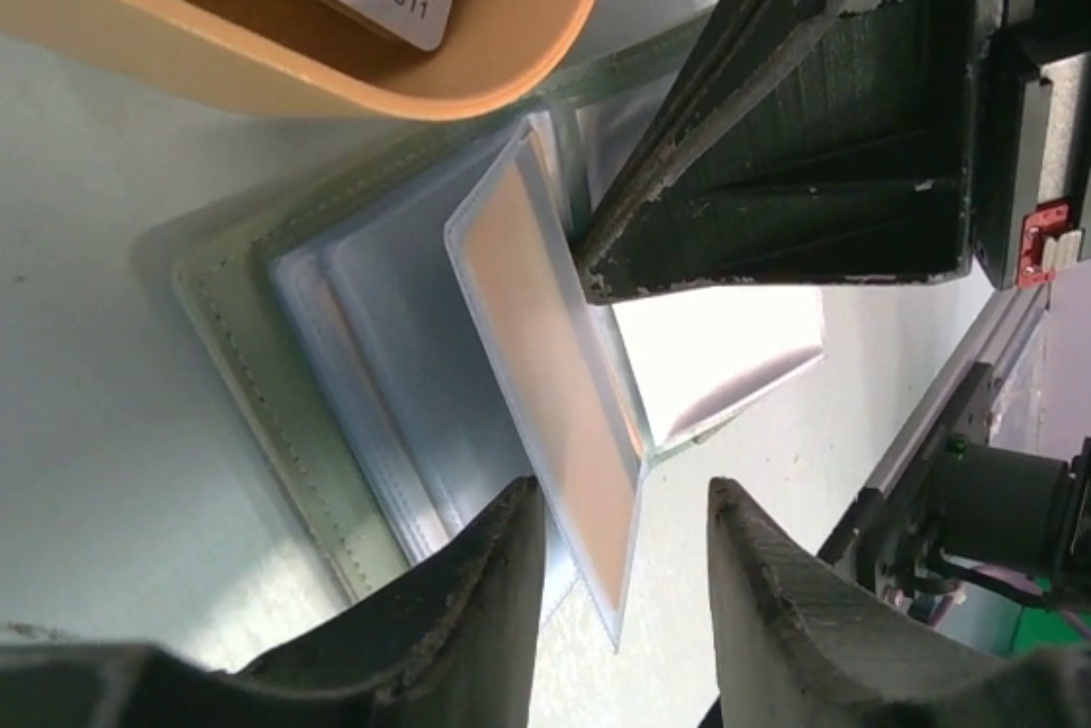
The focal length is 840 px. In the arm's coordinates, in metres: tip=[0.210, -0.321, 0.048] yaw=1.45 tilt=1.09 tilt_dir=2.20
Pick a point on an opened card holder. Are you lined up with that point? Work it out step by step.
Opened card holder: pixel (220, 316)
Going straight down, the gripper lands at: (498, 463)
Error right in the picture ≈ -0.049 m
Error up in the picture ≈ 0.034 m
Picture right, in the arm's axes = (cos(yaw), sin(yaw)) = (cos(1.45), sin(1.45)) = (0.121, 0.993)
Picture up, in the arm's axes = (-sin(yaw), cos(yaw)) = (-0.993, 0.121)
Move = error right × picture right + error up × picture up = -0.049 × (0.121, 0.993) + 0.034 × (-0.993, 0.121) = (-0.040, -0.045) m
Goal = tip + move = (0.210, -0.321) + (-0.040, -0.045) = (0.170, -0.366) m
Distance to move = √((-0.040)² + (-0.045)²) = 0.060 m
Lined up (within 0.02 m)? 0.060 ≥ 0.02, so no
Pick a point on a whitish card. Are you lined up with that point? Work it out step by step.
Whitish card: pixel (553, 343)
Going straight down, the gripper lands at: (498, 463)
Error right in the picture ≈ 0.012 m
Error up in the picture ≈ 0.023 m
Picture right, in the arm's axes = (cos(yaw), sin(yaw)) = (cos(1.45), sin(1.45)) = (0.121, 0.993)
Picture up, in the arm's axes = (-sin(yaw), cos(yaw)) = (-0.993, 0.121)
Move = error right × picture right + error up × picture up = 0.012 × (0.121, 0.993) + 0.023 × (-0.993, 0.121) = (-0.021, 0.015) m
Goal = tip + move = (0.210, -0.321) + (-0.021, 0.015) = (0.189, -0.306) m
Distance to move = √((-0.021)² + 0.015²) = 0.026 m
Lined up (within 0.02 m)? 0.026 ≥ 0.02, so no
